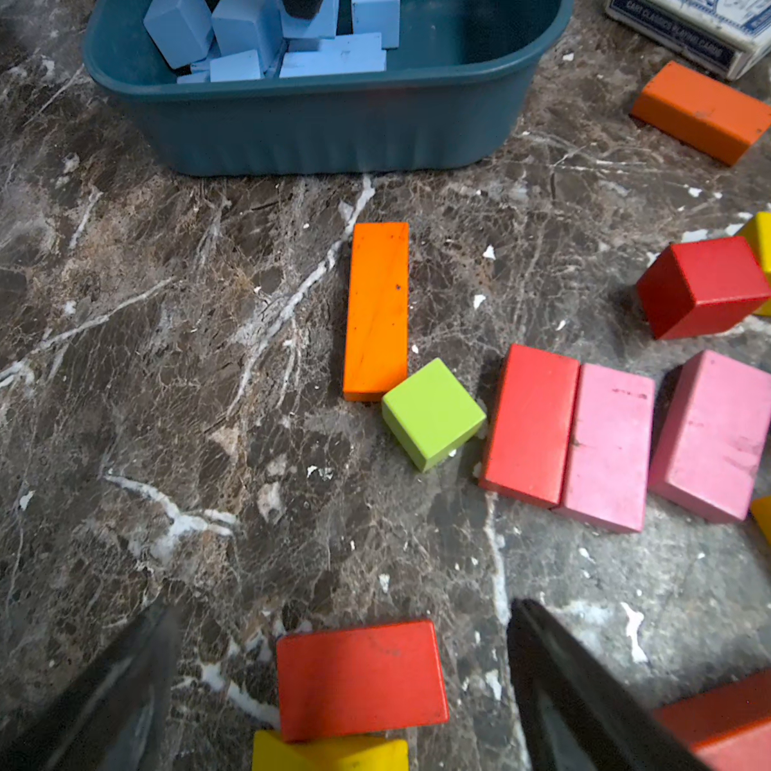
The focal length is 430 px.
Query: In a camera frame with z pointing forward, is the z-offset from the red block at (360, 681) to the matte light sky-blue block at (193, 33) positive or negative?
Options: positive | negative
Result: positive
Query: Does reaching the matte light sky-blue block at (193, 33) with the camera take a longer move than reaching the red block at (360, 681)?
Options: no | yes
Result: yes
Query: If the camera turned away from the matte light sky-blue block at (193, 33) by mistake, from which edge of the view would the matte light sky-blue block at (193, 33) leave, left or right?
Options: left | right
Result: left
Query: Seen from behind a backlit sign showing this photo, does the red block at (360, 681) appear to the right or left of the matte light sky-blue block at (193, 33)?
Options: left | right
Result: left
